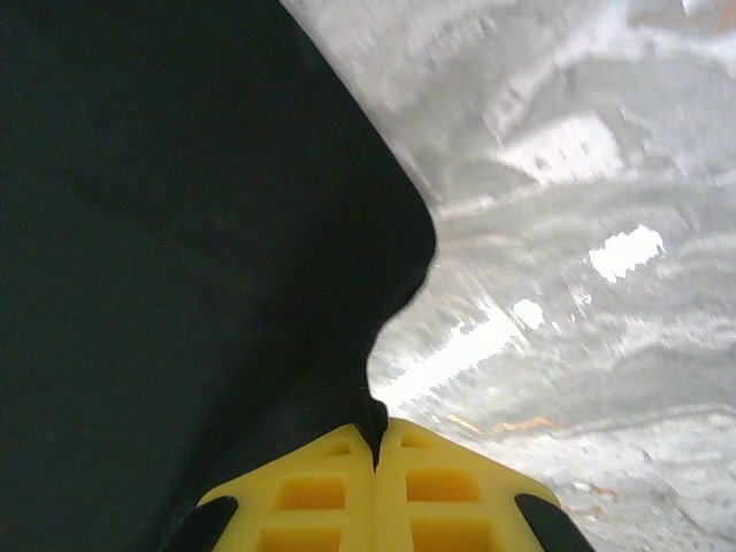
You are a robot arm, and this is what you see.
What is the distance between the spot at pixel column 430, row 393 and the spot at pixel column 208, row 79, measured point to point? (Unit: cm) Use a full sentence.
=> The Euclidean distance from the spot at pixel column 430, row 393 to the spot at pixel column 208, row 79 measures 13 cm.
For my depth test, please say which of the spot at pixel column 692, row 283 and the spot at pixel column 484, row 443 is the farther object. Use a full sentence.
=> Comparing the spot at pixel column 692, row 283 with the spot at pixel column 484, row 443, the object at greater depth is the spot at pixel column 484, row 443.
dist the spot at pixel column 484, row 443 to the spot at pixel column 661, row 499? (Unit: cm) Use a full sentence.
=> The real-world distance between the spot at pixel column 484, row 443 and the spot at pixel column 661, row 499 is approximately 7 cm.
